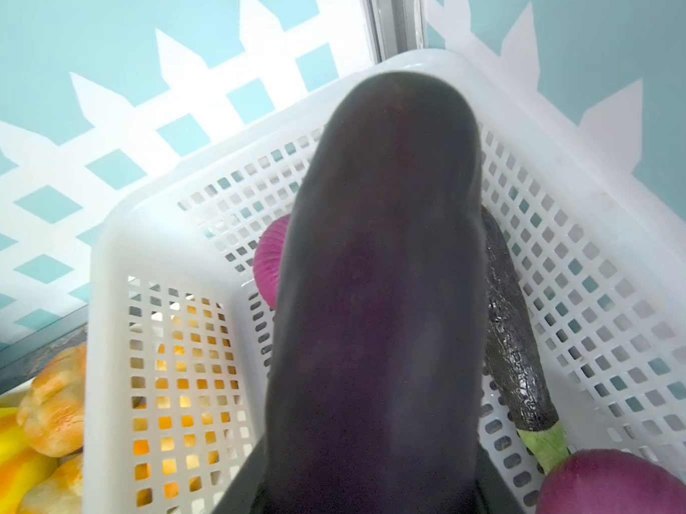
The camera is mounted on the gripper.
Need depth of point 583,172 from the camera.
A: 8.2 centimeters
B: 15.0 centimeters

B

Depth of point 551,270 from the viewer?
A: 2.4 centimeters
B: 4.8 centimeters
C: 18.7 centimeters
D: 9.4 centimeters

C

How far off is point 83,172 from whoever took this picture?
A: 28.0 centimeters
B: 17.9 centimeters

A

